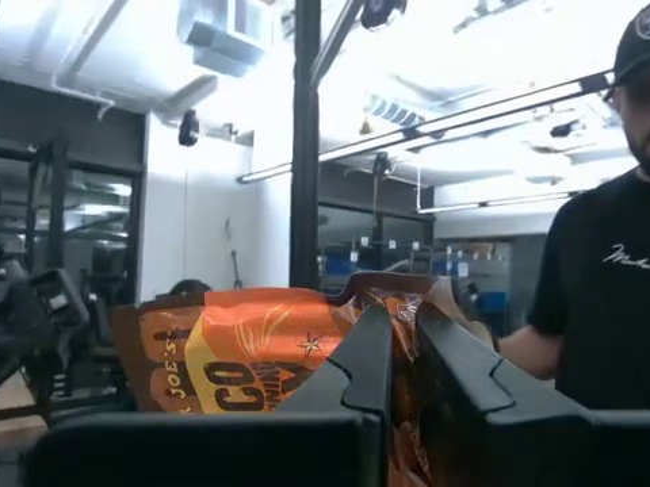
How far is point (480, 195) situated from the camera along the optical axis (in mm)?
5059

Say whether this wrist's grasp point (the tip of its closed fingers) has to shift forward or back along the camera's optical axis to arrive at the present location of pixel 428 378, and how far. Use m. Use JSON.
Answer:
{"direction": "back", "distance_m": 0.028}

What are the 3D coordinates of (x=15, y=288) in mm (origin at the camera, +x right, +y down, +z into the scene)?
(-264, 39, 397)

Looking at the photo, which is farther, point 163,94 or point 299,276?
point 163,94

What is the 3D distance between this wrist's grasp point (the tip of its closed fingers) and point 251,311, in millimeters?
44

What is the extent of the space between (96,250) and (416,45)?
122.10 inches

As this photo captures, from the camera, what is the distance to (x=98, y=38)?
327.3 centimetres

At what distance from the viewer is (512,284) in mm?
4630

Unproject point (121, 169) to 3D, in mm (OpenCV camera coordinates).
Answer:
(-1818, -663, 4107)

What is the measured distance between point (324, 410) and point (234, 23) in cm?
313.1

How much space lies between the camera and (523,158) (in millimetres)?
4692

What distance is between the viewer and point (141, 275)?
389.8cm

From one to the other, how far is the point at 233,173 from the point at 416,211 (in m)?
2.440

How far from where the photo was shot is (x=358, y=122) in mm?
3855

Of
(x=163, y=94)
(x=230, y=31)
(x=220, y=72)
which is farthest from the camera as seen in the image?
(x=163, y=94)

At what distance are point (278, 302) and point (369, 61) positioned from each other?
3.441 metres

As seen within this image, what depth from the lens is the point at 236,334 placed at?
12.3 cm

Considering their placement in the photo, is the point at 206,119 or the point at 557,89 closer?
the point at 557,89

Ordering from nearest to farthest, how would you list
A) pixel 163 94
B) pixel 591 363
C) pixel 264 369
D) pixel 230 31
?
pixel 264 369 → pixel 591 363 → pixel 230 31 → pixel 163 94

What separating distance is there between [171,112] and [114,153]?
624mm

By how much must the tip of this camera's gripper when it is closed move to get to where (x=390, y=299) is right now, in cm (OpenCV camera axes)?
(-0.4, -0.6, -0.1)

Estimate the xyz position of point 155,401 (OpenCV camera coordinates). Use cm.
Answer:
(-4.9, 4.6, 13.2)

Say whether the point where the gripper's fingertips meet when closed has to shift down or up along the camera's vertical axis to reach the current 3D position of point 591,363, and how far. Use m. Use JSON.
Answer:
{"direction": "down", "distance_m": 0.150}

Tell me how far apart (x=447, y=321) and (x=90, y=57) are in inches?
165.33

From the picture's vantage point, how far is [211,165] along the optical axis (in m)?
4.274

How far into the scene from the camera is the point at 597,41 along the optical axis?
2758mm

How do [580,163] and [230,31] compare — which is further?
[580,163]
